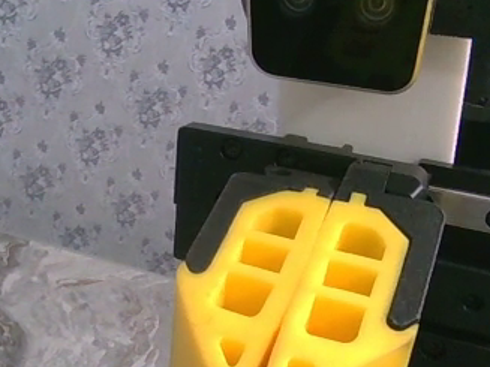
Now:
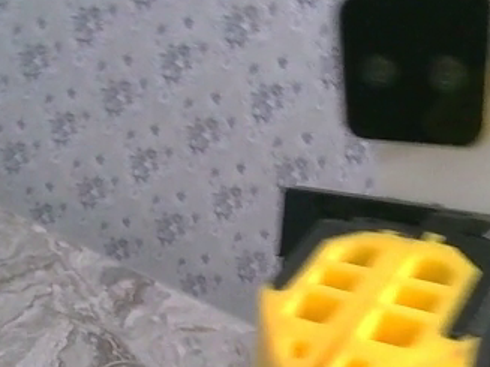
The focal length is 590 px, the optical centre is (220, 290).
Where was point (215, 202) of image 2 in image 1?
[79, 149]
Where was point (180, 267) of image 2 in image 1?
[55, 222]
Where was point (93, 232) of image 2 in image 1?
out of view
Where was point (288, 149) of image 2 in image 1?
[146, 82]
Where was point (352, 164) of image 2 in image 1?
[214, 89]
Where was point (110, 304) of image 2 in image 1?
out of view
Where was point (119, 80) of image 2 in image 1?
out of view
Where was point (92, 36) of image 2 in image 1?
out of view
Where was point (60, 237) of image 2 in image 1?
out of view
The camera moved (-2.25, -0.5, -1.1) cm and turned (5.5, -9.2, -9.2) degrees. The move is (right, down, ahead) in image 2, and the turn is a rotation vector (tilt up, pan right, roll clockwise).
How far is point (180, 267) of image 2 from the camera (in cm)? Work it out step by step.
Match in image 1: (55, 222)
Lens distortion: small
With the camera's turn undone = (55, 222) rotated by (-5.5, 9.2, 9.2) degrees = (162, 263)
Shift in x = 162 - 180 = -18 px
Pixels from centre = 162 - 220 = -58 px
Depth = (focal length * move right - pixels from centre * move ahead) / shift = (590 * (-2.25) - (-58) * (-1.1)) / (-18) = (-1327.5 - 63.8) / (-18) = -1391.3 / (-18) = 77.3 cm
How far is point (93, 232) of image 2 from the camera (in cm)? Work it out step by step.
Match in image 1: out of view, so can't triangulate
Estimated depth ~ 79.8 cm
